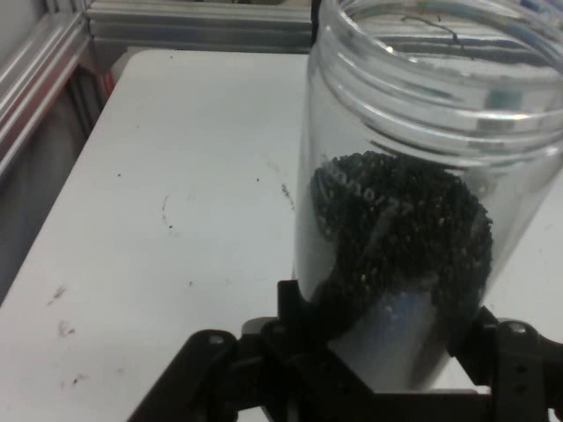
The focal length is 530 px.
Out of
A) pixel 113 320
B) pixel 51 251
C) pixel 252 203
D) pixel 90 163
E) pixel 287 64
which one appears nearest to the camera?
pixel 113 320

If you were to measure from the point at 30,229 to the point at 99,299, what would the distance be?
0.526 meters

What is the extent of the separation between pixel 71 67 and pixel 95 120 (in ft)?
0.687

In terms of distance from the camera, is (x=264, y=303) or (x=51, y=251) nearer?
(x=264, y=303)

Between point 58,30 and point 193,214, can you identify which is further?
point 58,30

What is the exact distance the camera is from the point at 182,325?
0.405 meters

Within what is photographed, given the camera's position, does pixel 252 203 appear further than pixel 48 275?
Yes

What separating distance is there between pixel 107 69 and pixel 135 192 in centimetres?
53.4

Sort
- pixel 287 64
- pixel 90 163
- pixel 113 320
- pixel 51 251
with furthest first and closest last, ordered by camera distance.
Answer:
pixel 287 64
pixel 90 163
pixel 51 251
pixel 113 320

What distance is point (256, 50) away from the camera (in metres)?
0.920

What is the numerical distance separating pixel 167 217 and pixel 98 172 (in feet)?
0.331

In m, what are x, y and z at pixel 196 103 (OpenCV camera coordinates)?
(-0.100, -0.127, 0.627)

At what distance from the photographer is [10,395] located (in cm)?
36.6

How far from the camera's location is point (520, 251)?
0.461 meters

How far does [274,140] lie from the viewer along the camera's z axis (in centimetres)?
57.5

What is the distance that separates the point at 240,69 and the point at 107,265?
341 millimetres

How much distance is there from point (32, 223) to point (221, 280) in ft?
1.874

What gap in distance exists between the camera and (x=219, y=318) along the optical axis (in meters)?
0.410

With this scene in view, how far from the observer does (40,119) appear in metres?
0.757

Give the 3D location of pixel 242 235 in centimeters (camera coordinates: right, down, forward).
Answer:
(-3.5, 2.2, 47.3)

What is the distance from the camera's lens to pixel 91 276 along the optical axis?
0.440 m

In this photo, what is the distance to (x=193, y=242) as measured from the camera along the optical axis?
0.467 metres

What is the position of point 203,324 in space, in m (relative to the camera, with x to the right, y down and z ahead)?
(-0.059, 0.087, 0.406)
